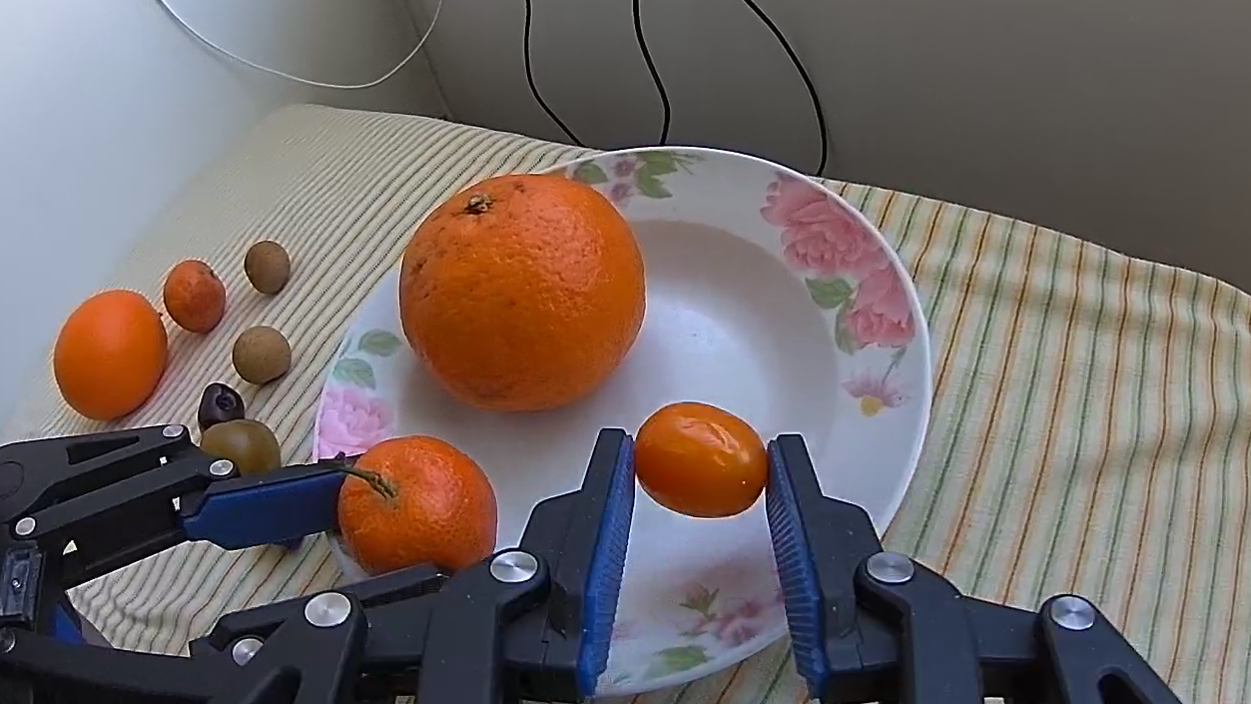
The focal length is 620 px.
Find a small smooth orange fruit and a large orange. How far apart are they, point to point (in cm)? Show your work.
Small smooth orange fruit: pixel (702, 457), depth ≈ 11.0 cm
Large orange: pixel (521, 293), depth ≈ 14.7 cm
Gap in the image plane ≈ 5.3 cm
Depth gap = 14.7 − 11.0 = 3.7 cm
Total distance = √(gap in the image plane² + depth gap²) = √(5.3² + 3.7²) = 6.5 cm
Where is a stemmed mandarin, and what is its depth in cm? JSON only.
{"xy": [415, 501], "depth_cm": 11.4}
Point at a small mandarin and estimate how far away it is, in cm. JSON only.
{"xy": [194, 296], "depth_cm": 23.9}
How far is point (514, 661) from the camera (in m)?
0.06
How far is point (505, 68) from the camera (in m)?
0.50
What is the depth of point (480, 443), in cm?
17.7
